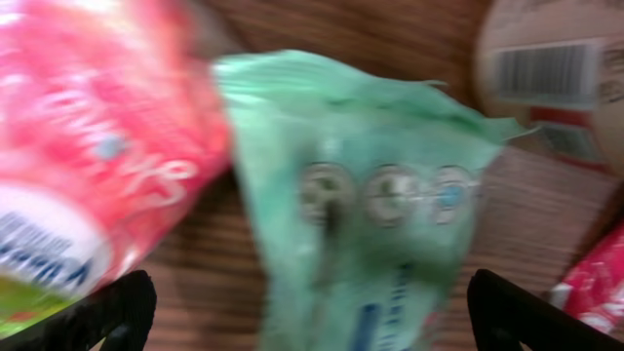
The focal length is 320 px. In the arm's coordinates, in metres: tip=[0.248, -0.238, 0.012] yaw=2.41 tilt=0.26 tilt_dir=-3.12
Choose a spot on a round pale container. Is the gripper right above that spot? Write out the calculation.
Round pale container: pixel (551, 78)
Spot straight below the gripper: (298, 250)
Error right in the picture: about 0.057 m
Error up in the picture: about 0.061 m
Picture right, in the arm's axes = (cos(yaw), sin(yaw)) = (cos(2.41), sin(2.41)) = (-0.744, 0.668)
Picture up, in the arm's axes = (-sin(yaw), cos(yaw)) = (-0.668, -0.744)
Move = error right * picture right + error up * picture up = 0.057 * (-0.744, 0.668) + 0.061 * (-0.668, -0.744) = (-0.083, -0.007) m
New position = tip + move = (0.248, -0.238) + (-0.083, -0.007) = (0.165, -0.245) m
Distance to move = sqrt((-0.083)^2 + (-0.007)^2) = 0.083 m
Lined up (within 0.02 m)? 0.083 >= 0.02, so no
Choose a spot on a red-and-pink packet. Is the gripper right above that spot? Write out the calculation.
Red-and-pink packet: pixel (88, 166)
Spot straight below the gripper: (298, 250)
Error right in the picture: about -0.049 m
Error up in the picture: about 0.042 m
Picture right, in the arm's axes = (cos(yaw), sin(yaw)) = (cos(2.41), sin(2.41)) = (-0.744, 0.668)
Picture up, in the arm's axes = (-sin(yaw), cos(yaw)) = (-0.668, -0.744)
Move = error right * picture right + error up * picture up = -0.049 * (-0.744, 0.668) + 0.042 * (-0.668, -0.744) = (0.008, -0.064) m
New position = tip + move = (0.248, -0.238) + (0.008, -0.064) = (0.256, -0.302) m
Distance to move = sqrt(0.008^2 + (-0.064)^2) = 0.064 m
Lined up (within 0.02 m)? 0.064 >= 0.02, so no
